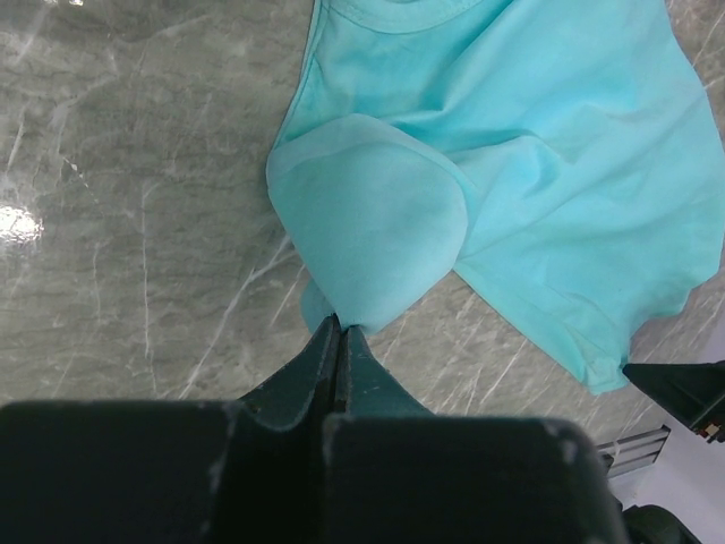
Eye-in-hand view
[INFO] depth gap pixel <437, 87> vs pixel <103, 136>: 62 mm
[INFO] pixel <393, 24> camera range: 243 mm
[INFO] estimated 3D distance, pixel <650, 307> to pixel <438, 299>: 297 mm
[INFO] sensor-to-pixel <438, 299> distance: 352 mm
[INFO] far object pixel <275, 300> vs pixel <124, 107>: Pixel <275, 300>
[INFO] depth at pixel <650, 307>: 490 mm
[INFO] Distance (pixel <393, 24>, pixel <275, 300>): 174 mm
